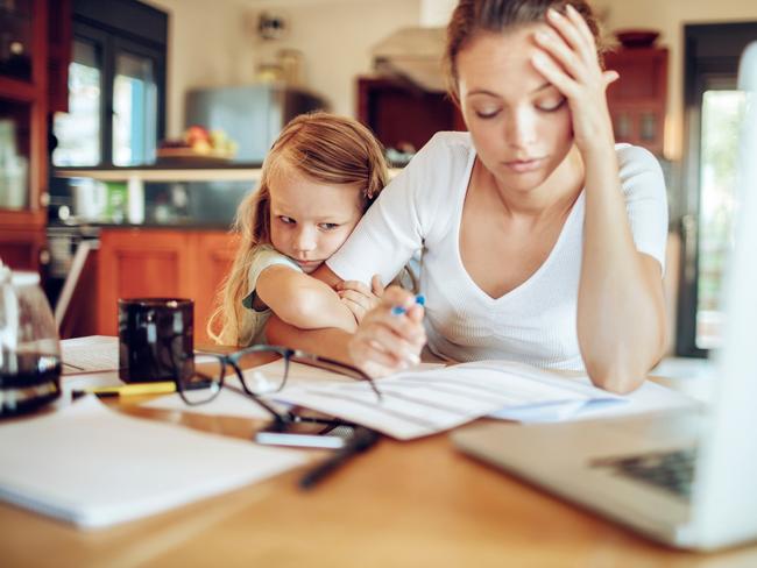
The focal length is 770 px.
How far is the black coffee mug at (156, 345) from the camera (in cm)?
85.7
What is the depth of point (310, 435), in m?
0.650
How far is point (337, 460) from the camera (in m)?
0.585
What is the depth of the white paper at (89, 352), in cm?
110.9
